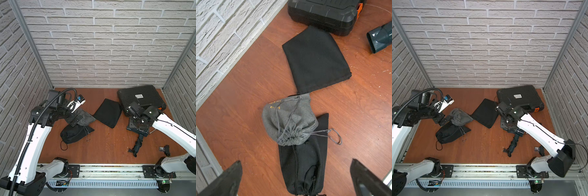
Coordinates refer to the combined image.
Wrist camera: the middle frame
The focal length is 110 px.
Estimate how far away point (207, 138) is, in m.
0.493
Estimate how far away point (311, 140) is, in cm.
31.1
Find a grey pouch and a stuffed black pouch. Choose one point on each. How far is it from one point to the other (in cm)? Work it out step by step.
Grey pouch: pixel (288, 119), depth ≈ 26.7 cm
Stuffed black pouch: pixel (302, 163), depth ≈ 30.6 cm
Difference across the image ≈ 12.6 cm
Depth difference = 30.6 − 26.7 = 3.9 cm
Straight-line distance = √(difference across the image² + depth difference²) = √(12.6² + 3.9²) = 13.2 cm
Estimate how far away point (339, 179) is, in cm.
34.5
